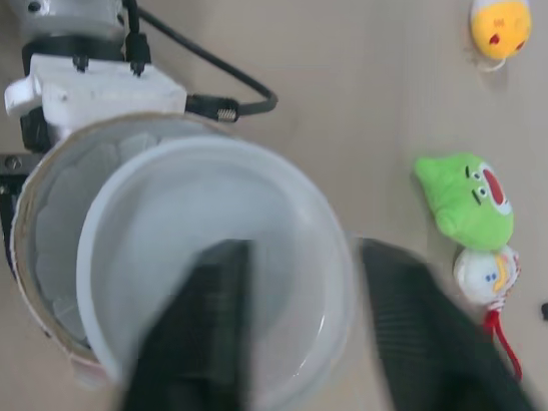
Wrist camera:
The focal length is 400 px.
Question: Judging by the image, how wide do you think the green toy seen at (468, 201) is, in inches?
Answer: 2.6 inches

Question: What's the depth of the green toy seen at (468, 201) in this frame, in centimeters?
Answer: 34.5 centimeters

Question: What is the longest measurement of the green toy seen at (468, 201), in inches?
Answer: 3.6 inches

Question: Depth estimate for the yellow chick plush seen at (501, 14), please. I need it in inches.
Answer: 17.3 inches

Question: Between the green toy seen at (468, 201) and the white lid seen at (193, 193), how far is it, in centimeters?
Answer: 31.5 centimeters

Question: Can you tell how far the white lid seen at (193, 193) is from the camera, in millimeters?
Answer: 98 millimeters

